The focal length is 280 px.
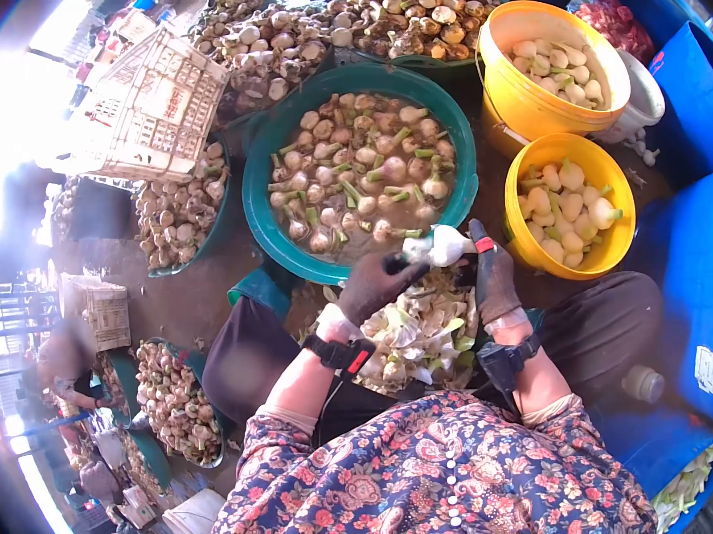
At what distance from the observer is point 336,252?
0.623 metres

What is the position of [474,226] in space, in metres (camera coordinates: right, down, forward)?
(0.158, -0.056, 0.345)

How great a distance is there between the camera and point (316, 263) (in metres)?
0.612

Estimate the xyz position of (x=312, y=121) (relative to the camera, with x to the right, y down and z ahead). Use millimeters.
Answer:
(-122, -384, 651)

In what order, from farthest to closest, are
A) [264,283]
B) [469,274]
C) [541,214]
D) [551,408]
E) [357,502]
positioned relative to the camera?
[264,283] > [541,214] > [469,274] > [551,408] > [357,502]

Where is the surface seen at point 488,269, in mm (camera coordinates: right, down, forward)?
(167, 2, 323)

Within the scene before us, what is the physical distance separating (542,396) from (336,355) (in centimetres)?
28.2

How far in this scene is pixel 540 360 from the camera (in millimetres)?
284

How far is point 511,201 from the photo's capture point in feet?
1.293

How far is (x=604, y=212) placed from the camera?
1.150 feet

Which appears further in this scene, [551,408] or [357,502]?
[551,408]

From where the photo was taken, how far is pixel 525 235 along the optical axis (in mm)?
380

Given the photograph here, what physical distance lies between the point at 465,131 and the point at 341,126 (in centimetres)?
30.2

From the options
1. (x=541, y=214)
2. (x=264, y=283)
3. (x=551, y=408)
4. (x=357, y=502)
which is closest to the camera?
(x=357, y=502)

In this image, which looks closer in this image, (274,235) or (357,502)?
(357,502)

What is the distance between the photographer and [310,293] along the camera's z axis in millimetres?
764

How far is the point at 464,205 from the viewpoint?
0.492 metres

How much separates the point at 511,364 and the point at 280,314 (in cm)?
45.9

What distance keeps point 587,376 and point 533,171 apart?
1.386 ft

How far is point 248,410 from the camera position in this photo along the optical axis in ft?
1.280

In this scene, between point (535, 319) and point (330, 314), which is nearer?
point (330, 314)

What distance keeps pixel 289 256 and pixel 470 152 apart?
1.497 ft

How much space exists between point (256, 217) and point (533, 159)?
645mm
